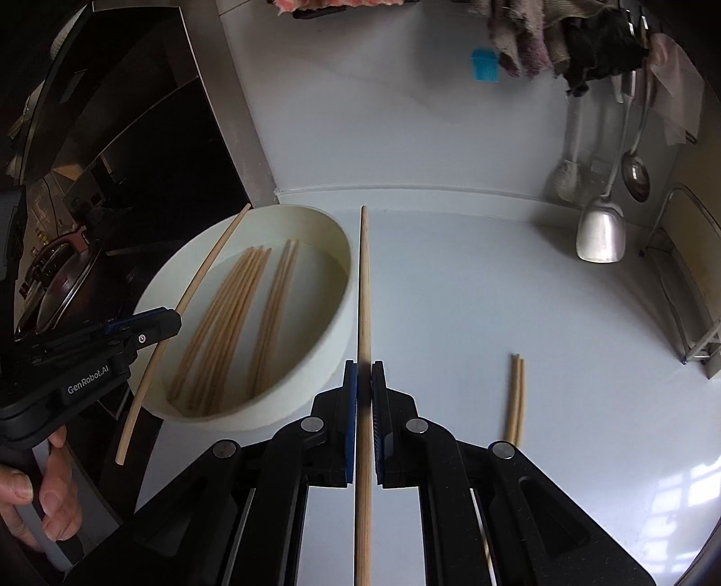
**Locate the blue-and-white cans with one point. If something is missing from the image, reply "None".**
None

**What's the depth of the desk @ x=496, y=315 in this frame? If something is missing from the image, reply "None".**
Roughly 11.0 inches.

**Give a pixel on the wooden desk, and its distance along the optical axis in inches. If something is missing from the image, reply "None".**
None

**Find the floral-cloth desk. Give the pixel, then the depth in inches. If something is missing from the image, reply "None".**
None

